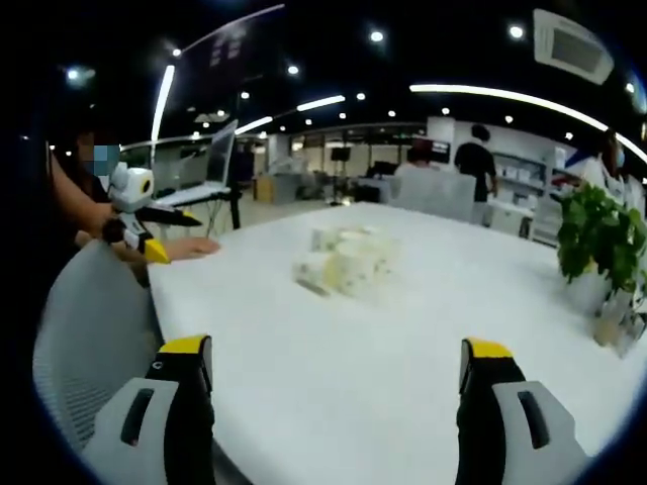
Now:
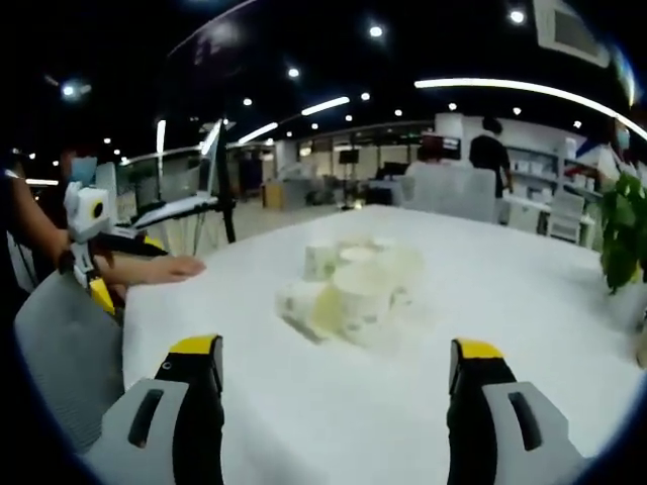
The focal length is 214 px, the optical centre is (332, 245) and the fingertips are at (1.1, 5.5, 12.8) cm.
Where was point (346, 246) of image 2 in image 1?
[344, 230]
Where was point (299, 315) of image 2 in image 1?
[311, 277]
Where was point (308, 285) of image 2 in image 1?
[318, 255]
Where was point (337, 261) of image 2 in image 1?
[337, 240]
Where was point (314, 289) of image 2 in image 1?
[324, 256]
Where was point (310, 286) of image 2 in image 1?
[319, 255]
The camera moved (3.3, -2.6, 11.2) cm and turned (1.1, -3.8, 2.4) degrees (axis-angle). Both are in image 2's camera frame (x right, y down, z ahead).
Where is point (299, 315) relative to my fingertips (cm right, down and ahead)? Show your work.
Same point in image 1: (311, 277)
Lens distortion: too large to triangulate
Depth by eye ≈ 25.3 cm
Right of the camera ≈ -4.1 cm
Down from the camera ≈ 8.8 cm
Offset = (right, down, depth) - fingertips = (-4.1, 8.8, 25.3) - (1.1, 5.5, 12.8) = (-5.2, 3.3, 12.5) cm
Between the fingers? no
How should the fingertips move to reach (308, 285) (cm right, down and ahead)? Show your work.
Same point in image 1: (318, 255)
Lens distortion: small
With the camera's turn undone = (318, 255) rotated by (-1.1, 3.8, -2.4) degrees = (333, 259)
Parallax in y = 259 - 285 = -26 px
Pixels from centre = 259 - 245 = 14 px
Depth = (focal length · move down - pixels from centre · move ahead) / parallax = (214 · (-2.6) - 14 · 11.2) / (-26) = (-556.4 - 156.8) / (-26) = -713.2 / (-26) = 27.4 cm
Right of the camera = (x - centre x) · depth / focal length = (308 - 332) · 27.4 / 214 = -3.1 cm
Down from the camera = (y - centre y) · depth / focal length = (285 - 245) · 27.4 / 214 = 5.1 cm
Offset = (right, down, depth) - fingertips = (-3.1, 5.1, 27.4) - (1.1, 5.5, 12.8) = (-4.2, -0.4, 14.6) cm
Between the fingers? no
